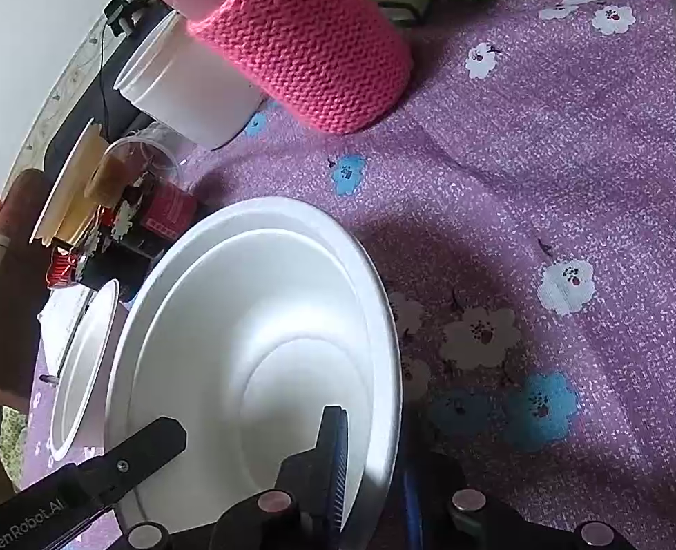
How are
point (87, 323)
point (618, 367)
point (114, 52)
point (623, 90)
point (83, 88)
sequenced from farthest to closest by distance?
1. point (83, 88)
2. point (114, 52)
3. point (87, 323)
4. point (623, 90)
5. point (618, 367)

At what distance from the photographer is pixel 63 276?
0.377m

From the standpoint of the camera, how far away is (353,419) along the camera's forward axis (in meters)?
0.148

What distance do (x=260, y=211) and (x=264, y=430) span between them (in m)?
0.093

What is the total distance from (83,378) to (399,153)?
0.286 meters

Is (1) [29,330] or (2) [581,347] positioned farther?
(1) [29,330]

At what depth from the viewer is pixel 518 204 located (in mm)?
145

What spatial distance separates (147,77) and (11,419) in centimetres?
228.4

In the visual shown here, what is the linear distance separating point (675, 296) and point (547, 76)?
0.107 m

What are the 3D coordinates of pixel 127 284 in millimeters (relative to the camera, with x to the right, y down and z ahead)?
(-181, 5, 335)

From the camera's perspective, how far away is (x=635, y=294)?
0.107 meters

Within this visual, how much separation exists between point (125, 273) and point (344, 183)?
0.225 m

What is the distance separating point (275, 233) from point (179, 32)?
0.719 ft

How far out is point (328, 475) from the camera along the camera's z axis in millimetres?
87

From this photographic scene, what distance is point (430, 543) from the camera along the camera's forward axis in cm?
6.6

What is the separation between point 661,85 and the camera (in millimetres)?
115

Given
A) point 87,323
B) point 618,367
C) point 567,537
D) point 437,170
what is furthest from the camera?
point 87,323

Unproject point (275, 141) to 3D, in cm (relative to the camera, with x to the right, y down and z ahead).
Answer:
(-4.3, -9.2, 28.1)

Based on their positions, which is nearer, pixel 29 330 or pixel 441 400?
pixel 441 400

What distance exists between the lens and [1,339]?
1110 mm

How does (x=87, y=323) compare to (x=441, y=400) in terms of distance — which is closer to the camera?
(x=441, y=400)

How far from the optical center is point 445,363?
5.56 inches

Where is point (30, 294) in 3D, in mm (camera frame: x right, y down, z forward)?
(-1144, 43, 1277)
